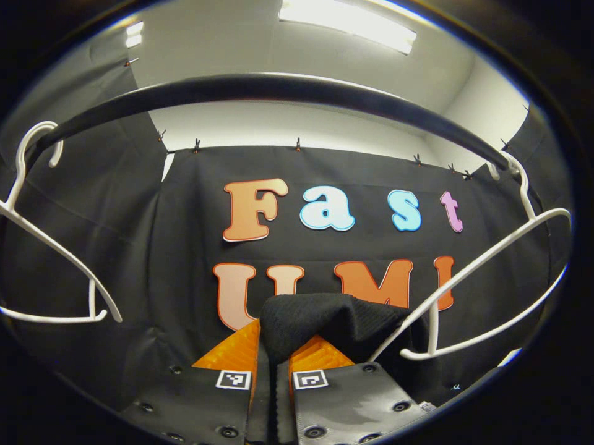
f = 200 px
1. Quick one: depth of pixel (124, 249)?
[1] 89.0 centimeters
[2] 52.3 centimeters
2
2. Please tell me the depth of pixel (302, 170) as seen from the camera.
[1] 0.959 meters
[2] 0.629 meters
1
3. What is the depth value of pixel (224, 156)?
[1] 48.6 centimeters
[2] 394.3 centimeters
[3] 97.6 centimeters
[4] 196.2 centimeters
3
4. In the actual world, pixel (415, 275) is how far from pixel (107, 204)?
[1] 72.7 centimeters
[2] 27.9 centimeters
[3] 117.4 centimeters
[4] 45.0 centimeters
3
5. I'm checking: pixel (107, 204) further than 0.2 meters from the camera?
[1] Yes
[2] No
1
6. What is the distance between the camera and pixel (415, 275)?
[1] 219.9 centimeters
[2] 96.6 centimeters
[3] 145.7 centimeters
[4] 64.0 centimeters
4
